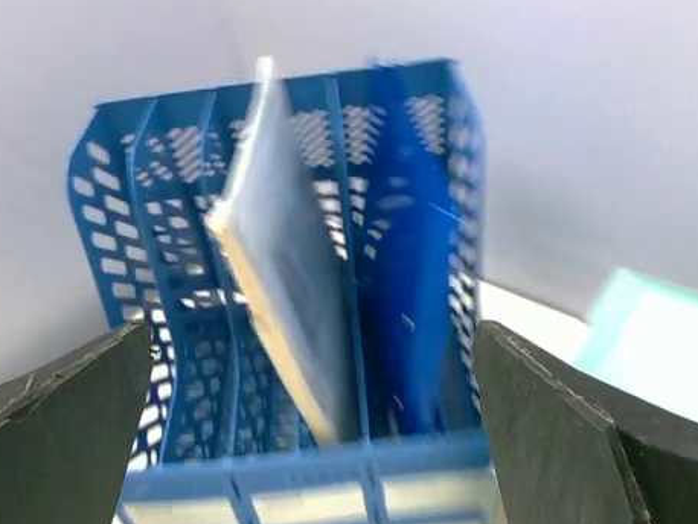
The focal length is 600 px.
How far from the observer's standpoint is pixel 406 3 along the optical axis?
1.952 ft

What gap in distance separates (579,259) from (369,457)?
33.9 centimetres

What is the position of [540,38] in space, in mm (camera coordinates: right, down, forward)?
(169, -197, 530)

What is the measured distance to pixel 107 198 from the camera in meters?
0.512

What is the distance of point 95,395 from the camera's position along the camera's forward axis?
11.3 cm

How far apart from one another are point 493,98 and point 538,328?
25.4 centimetres

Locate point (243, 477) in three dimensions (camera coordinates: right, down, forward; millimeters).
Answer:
(-77, 156, 430)

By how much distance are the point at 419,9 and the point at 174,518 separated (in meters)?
0.513

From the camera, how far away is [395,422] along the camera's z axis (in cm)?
51.9

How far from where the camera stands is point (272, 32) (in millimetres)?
737

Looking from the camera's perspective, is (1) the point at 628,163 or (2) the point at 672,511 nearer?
(2) the point at 672,511

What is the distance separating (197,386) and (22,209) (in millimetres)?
275

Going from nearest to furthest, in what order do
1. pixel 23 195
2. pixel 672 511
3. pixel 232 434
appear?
pixel 672 511
pixel 232 434
pixel 23 195

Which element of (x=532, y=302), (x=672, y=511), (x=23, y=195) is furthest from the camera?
(x=532, y=302)

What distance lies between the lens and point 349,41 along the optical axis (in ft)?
2.189

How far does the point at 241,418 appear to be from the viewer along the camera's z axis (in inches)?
23.66

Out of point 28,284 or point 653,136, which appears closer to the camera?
point 653,136

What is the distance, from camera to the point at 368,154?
532mm

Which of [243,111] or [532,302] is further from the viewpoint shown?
[532,302]

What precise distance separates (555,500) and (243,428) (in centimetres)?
53.1

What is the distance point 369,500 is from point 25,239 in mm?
470

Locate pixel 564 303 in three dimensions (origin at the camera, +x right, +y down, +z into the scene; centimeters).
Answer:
(24.2, 4.7, 67.7)

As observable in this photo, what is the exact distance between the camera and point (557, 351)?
63.8 cm
